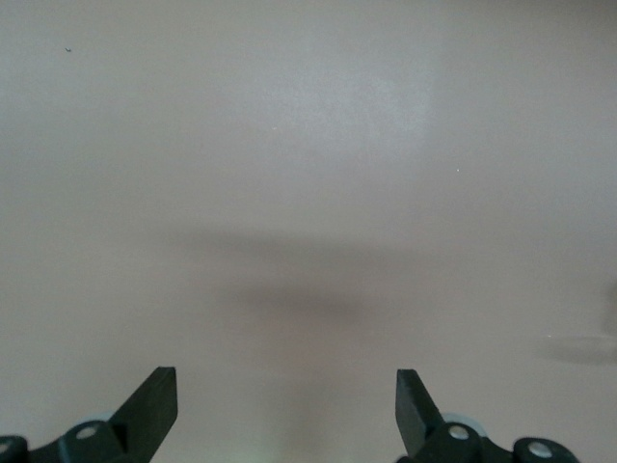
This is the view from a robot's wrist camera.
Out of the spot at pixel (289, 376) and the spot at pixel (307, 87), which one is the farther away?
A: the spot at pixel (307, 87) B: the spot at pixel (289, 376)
B: the spot at pixel (289, 376)
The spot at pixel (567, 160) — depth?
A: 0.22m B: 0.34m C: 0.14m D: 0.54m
D: 0.54m
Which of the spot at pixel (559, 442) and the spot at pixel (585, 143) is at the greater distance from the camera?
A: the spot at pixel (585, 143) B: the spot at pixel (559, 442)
B: the spot at pixel (559, 442)
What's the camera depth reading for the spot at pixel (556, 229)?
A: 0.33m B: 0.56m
B: 0.56m
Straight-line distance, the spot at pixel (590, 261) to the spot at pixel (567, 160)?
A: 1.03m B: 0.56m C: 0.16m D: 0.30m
C: 0.16m
